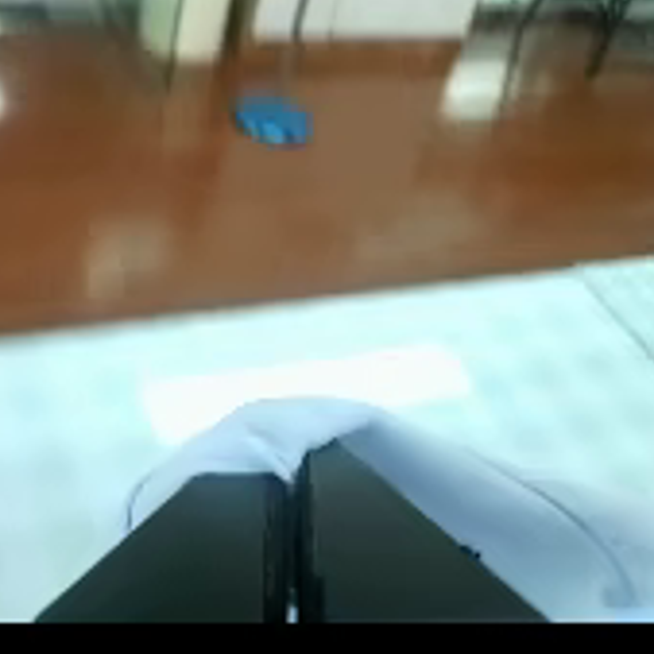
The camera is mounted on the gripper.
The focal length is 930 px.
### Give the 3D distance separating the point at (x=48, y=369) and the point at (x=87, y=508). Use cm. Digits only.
15.5

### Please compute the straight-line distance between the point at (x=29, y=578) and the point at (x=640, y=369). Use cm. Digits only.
70.4

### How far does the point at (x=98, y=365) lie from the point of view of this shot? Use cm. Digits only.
85.4

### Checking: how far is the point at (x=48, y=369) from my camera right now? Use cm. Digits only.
83.5

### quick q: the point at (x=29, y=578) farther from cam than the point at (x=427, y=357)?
no

